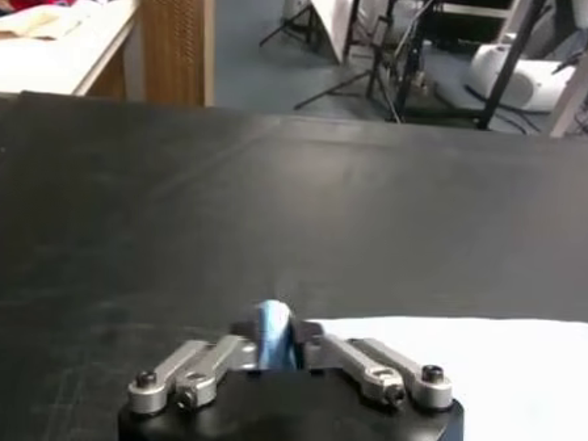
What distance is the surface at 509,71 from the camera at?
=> ~84.1 inches
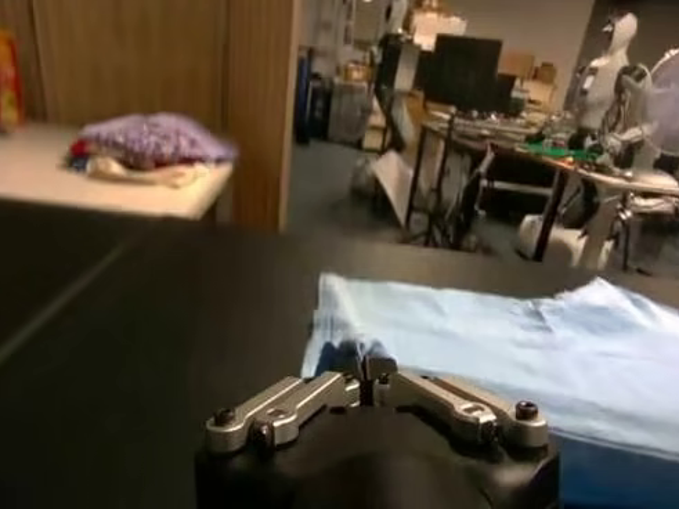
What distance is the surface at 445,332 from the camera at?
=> ~18.7 inches
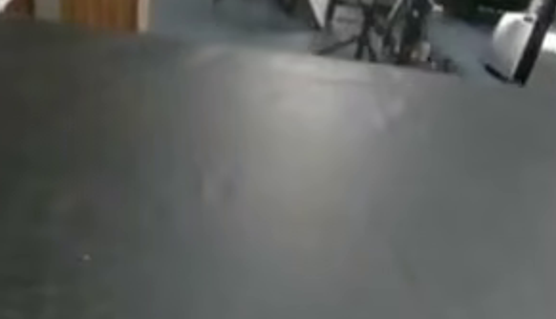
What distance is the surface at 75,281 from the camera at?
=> ~10.7 inches
